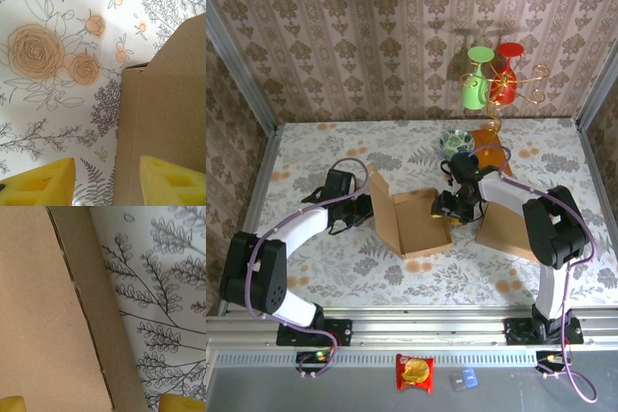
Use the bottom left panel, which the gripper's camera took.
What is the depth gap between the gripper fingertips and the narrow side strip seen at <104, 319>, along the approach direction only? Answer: 2.1 cm
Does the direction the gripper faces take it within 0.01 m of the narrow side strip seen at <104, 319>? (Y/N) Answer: N
